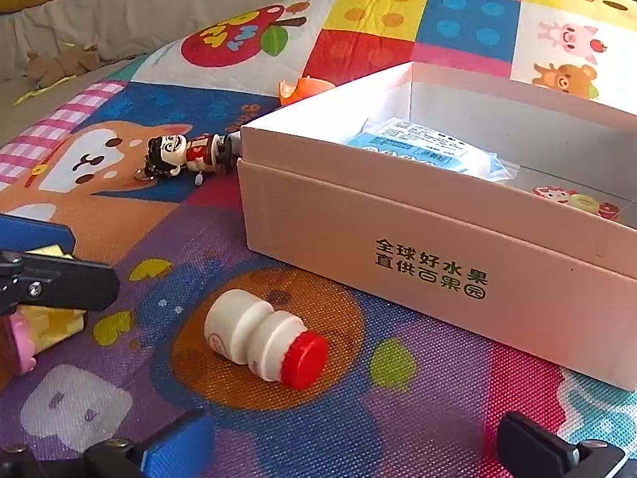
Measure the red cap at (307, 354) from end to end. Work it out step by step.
Physical size: about 2.1 cm
Edge pixels: (291, 387), (318, 334)
Size in the image = sqrt((318 - 291)^2 + (387 - 334)^2) = 59 px
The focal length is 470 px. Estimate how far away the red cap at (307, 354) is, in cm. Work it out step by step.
Distance = focal length * physical size / size in the image = 470 * 2.1 / 59 = 16.7 cm
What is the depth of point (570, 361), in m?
0.175
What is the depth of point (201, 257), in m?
0.238
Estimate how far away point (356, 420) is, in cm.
16.3
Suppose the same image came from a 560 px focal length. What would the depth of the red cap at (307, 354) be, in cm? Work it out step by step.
Distance = focal length * physical size / size in the image = 560 * 2.1 / 59 = 19.9 cm
